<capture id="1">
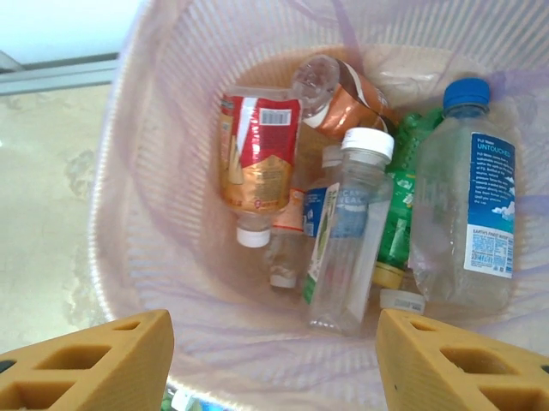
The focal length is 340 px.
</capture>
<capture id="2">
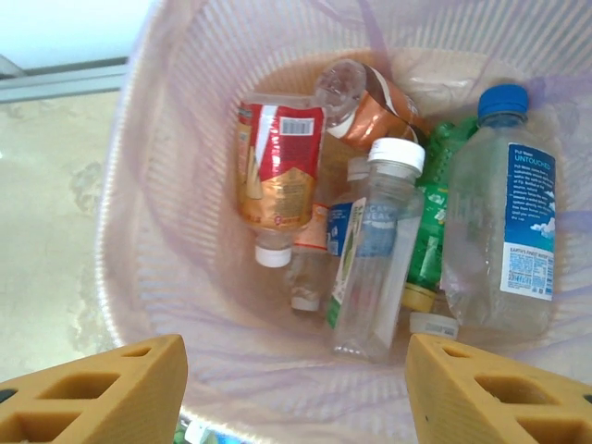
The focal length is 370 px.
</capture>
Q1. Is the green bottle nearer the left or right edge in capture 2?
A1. Right

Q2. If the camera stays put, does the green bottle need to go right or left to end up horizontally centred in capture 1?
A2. Left

